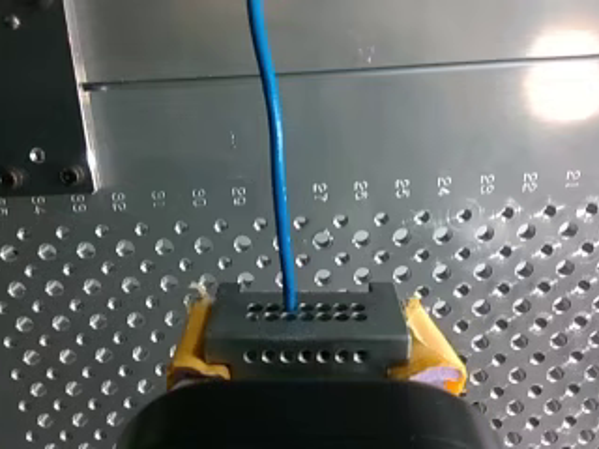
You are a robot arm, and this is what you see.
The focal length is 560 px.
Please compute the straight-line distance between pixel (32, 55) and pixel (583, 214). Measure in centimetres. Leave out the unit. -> 26.8
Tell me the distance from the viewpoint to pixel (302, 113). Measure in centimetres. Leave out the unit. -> 26.6
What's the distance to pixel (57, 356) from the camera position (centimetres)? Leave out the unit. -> 30.4
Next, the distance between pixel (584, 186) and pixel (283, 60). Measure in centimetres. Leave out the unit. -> 15.5
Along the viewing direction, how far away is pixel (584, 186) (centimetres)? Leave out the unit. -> 27.1
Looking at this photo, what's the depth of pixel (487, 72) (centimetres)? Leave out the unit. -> 25.8
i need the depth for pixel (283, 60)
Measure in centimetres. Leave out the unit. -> 25.9
